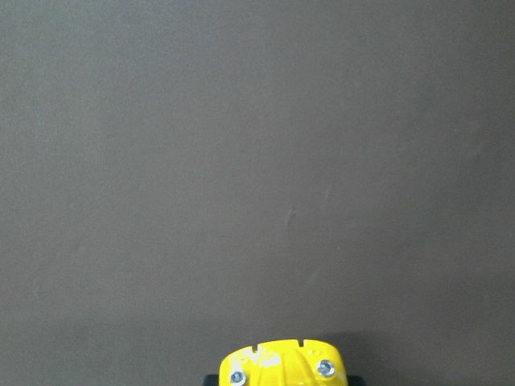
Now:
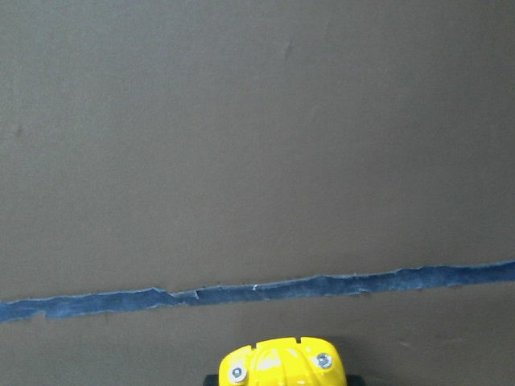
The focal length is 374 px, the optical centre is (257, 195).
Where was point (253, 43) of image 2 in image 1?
[257, 210]
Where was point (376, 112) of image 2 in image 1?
[374, 276]
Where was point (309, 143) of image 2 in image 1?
[310, 305]
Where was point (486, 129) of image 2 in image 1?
[479, 294]
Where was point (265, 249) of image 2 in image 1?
out of view
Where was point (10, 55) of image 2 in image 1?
[29, 220]
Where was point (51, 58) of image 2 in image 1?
[66, 223]
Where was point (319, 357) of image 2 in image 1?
moved
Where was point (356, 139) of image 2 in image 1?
[355, 302]
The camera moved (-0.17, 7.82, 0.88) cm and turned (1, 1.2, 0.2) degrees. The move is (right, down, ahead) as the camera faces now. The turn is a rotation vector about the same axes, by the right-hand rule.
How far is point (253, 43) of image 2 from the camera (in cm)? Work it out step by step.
Match in image 1: (257, 210)
Lens distortion: small
Without the rotation = (257, 210) rotated by (-1, -1.2, -0.2) degrees = (249, 217)
Shift in y = 217 - 43 = 174 px
Pixels from centre = 217 - 195 = 22 px
Depth = (focal length * move down - pixels from centre * move ahead) / shift = (374 * 7.82 - 22 * 0.88) / 174 = (2924.68 - 19.36) / 174 = 2905.32 / 174 = 16.7 cm
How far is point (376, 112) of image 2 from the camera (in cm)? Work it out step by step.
Match in image 1: (374, 276)
Lens distortion: small
Without the rotation = (374, 276) rotated by (-1, -1.2, -0.2) degrees = (366, 282)
Shift in y = 282 - 112 = 170 px
Pixels from centre = 282 - 195 = 87 px
Depth = (focal length * move down - pixels from centre * move ahead) / shift = (374 * 7.82 - 87 * 0.88) / 170 = (2924.68 - 76.56) / 170 = 2848.12 / 170 = 16.8 cm
